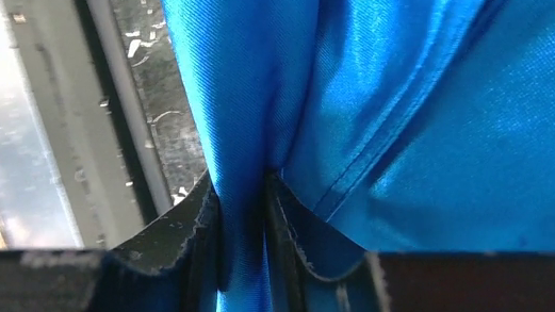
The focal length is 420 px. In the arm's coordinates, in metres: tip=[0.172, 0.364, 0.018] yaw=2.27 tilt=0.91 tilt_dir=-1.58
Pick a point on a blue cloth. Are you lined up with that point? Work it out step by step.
Blue cloth: at (376, 21)
Going straight down, the gripper lands at: (260, 171)
Gap right in the image ~ 0.043 m
Gap up in the image ~ 0.056 m
Image right, in the arm's axes = (cos(yaw), sin(yaw)) = (cos(2.27), sin(2.27)) = (-0.644, 0.765)
Image up, in the arm's axes = (-sin(yaw), cos(yaw)) = (-0.765, -0.644)
Move = gap right * image right + gap up * image up = 0.043 * (-0.644, 0.765) + 0.056 * (-0.765, -0.644) = (-0.071, -0.003) m
Goal = tip + move = (0.172, 0.364) + (-0.071, -0.003) = (0.101, 0.361) m
Distance to move = sqrt((-0.071)**2 + (-0.003)**2) = 0.071 m
Lined up (within 0.02 m)? 0.071 >= 0.02, so no
